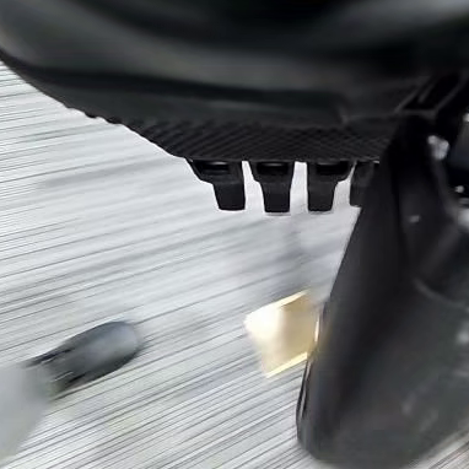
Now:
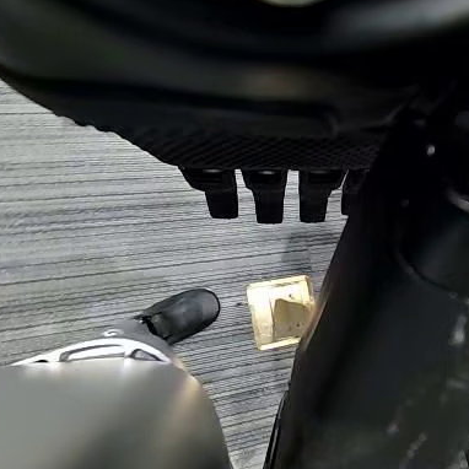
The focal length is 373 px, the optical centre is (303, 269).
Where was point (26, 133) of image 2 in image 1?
[43, 188]
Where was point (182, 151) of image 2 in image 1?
on the gripper
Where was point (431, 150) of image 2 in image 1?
on the gripper
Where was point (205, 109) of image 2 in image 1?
on the gripper
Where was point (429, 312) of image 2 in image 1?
on the gripper
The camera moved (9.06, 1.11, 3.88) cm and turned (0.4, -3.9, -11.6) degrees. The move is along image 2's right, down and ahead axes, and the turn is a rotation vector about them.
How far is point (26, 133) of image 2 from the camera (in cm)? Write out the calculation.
Match in image 1: (43, 188)
Lens distortion: small
With the camera's turn undone = (43, 188) rotated by (-0.4, 3.9, 11.6) degrees = (99, 148)
Disparity in x = 99 - 26 = 73 px
Pixels from centre = 99 - 303 = -204 px
Depth = (focal length * move right - pixels from centre * move ahead) / disparity = (373 * 9.06 - (-204) * 3.88) / 73 = (3379.38 - (-791.52)) / 73 = 4170.9 / 73 = 57.1 cm
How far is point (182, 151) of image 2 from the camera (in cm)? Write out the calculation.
Match in image 1: it moves with the camera, so can't triangulate
Depth by eye ≈ 7.6 cm
